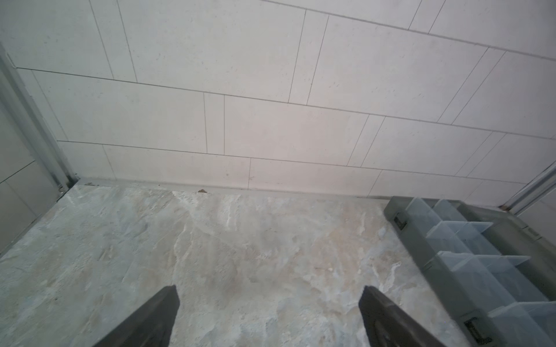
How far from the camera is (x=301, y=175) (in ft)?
1.553

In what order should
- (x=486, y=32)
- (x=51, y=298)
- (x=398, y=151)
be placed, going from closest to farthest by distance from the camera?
(x=51, y=298) < (x=486, y=32) < (x=398, y=151)

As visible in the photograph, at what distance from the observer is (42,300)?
0.251 metres

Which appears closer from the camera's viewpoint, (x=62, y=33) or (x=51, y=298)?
(x=51, y=298)

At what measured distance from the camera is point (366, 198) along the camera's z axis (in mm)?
496

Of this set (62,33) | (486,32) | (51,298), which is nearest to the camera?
(51,298)

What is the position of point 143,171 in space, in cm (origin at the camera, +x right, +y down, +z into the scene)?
(-28.4, -2.4, 43.8)

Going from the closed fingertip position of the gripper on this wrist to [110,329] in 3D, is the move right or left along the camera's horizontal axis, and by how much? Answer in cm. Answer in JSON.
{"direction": "left", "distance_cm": 19.5}

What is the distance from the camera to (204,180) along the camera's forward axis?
46.6 cm

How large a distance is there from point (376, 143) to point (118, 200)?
1.834ft

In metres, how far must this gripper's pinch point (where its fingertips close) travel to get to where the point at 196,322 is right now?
0.222

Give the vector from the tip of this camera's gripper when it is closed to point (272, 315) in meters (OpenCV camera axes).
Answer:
(0.005, 0.122, 0.179)

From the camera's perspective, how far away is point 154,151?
41.3 centimetres

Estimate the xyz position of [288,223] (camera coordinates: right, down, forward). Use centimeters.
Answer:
(4.0, 7.7, 40.2)

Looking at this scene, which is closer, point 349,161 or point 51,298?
point 51,298

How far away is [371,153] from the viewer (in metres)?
0.456

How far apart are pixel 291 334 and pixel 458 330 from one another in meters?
0.258

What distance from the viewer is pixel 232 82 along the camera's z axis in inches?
13.66

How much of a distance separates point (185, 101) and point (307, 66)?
23.0 centimetres

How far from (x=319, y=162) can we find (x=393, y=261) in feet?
0.775

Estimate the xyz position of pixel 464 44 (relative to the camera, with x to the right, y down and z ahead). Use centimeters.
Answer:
(33.8, -22.6, 33.8)

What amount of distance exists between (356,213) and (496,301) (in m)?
0.244

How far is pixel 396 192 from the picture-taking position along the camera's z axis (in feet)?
1.738

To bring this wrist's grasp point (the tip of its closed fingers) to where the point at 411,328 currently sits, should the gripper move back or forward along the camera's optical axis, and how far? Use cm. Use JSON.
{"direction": "back", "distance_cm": 2.8}

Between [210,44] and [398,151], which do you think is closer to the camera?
[210,44]

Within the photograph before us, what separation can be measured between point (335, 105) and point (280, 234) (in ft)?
0.860

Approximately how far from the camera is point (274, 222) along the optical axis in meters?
0.398
